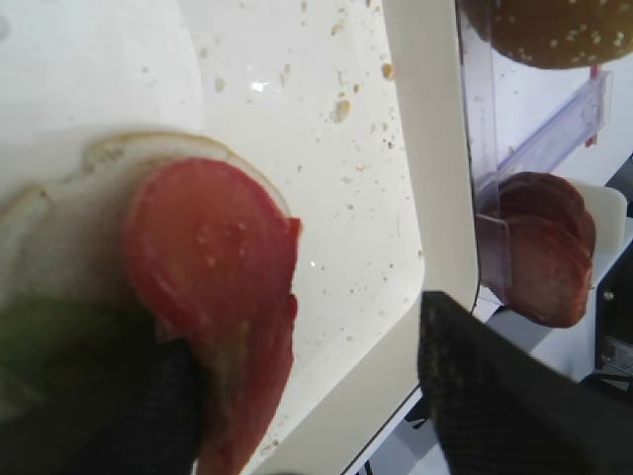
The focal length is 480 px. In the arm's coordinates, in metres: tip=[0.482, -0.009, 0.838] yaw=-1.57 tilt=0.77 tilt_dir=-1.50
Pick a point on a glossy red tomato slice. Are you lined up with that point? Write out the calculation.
Glossy red tomato slice: at (212, 244)
Where the gripper would land if it went straight down: (216, 270)
Error right in the picture ≈ -0.023 m
Error up in the picture ≈ 0.026 m
Picture right, in the arm's axes = (cos(yaw), sin(yaw)) = (cos(-1.57), sin(-1.57)) = (0.001, -1.000)
Picture up, in the arm's axes = (-sin(yaw), cos(yaw)) = (1.000, 0.001)
Move = error right × picture right + error up × picture up = -0.023 × (0.001, -1.000) + 0.026 × (1.000, 0.001) = (0.026, 0.023) m
Target = tip + move = (0.482, -0.009) + (0.026, 0.023) = (0.508, 0.014) m
Distance to move = √(0.026² + 0.023²) = 0.035 m
Lined up (within 0.02 m)? 0.035 ≥ 0.02, so no
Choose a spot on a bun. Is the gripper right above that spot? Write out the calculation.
Bun: at (539, 34)
Where the gripper would land if it went straight down: (216, 270)
Error right in the picture ≈ 0.100 m
Error up in the picture ≈ 0.070 m
Picture right, in the arm's axes = (cos(yaw), sin(yaw)) = (cos(-1.57), sin(-1.57)) = (0.001, -1.000)
Picture up, in the arm's axes = (-sin(yaw), cos(yaw)) = (1.000, 0.001)
Move = error right × picture right + error up × picture up = 0.100 × (0.001, -1.000) + 0.070 × (1.000, 0.001) = (0.070, -0.100) m
Target = tip + move = (0.482, -0.009) + (0.070, -0.100) = (0.552, -0.109) m
Distance to move = √(0.070² + (-0.100)²) = 0.122 m
Lined up (within 0.02 m)? 0.122 ≥ 0.02, so no
